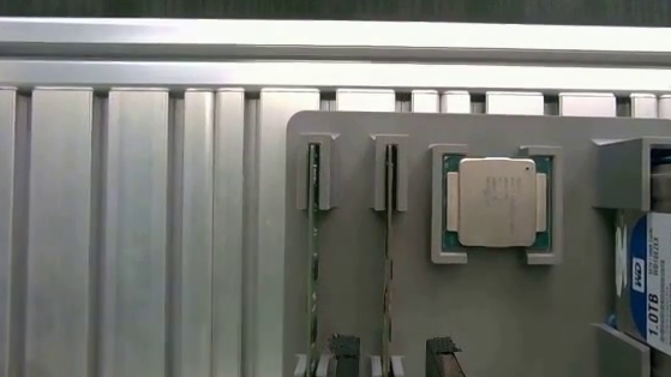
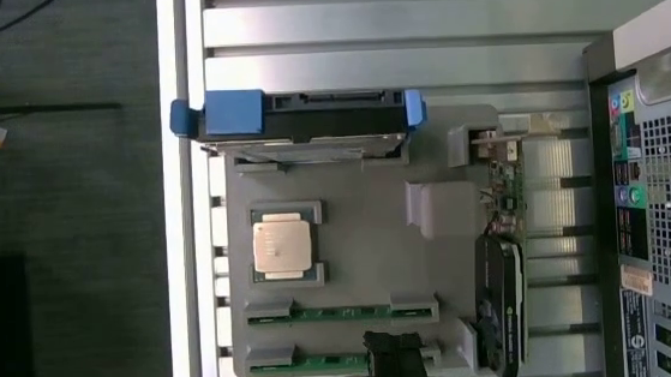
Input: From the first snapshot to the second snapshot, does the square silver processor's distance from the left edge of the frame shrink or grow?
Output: shrink
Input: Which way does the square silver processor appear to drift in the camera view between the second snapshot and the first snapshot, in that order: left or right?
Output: right
